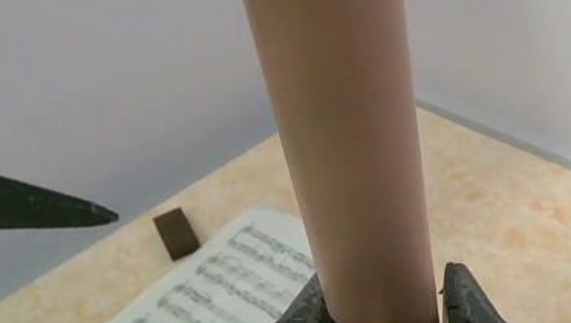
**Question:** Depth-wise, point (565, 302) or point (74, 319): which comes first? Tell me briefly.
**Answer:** Point (565, 302), by the look of it.

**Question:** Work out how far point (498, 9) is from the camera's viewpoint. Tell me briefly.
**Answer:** Looks like 66.8 centimeters.

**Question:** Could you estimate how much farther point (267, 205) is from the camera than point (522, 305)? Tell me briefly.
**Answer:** 18.0 centimeters, approximately.

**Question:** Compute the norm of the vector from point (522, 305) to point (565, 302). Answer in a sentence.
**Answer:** My estimate is 3.5 centimeters.

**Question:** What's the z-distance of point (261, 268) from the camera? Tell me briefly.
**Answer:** Maybe 62.2 centimeters.

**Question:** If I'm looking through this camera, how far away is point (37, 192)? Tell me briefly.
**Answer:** Estimated at 22.0 centimeters.

